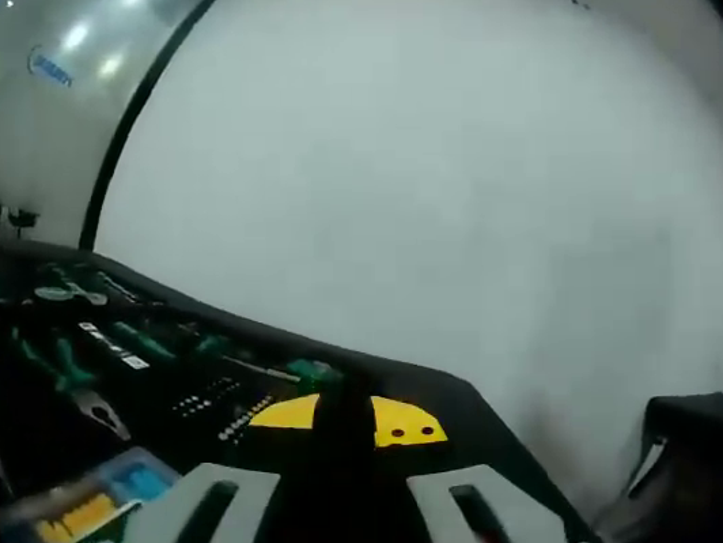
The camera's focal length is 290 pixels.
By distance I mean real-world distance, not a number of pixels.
The direct distance between the spot at 556,335 and the spot at 499,102 works out to 57.0cm.
The spot at 139,255 sits 67.8cm from the camera.
The scene depth at the spot at 556,335 is 52.2cm.
Measured from the camera, the spot at 224,56 is 69.1cm away.
The spot at 477,86 has a depth from the camera of 57.8cm.
The camera sees the spot at 499,102 at a depth of 56.9cm.
The spot at 226,247 has a depth from the camera of 63.6cm.
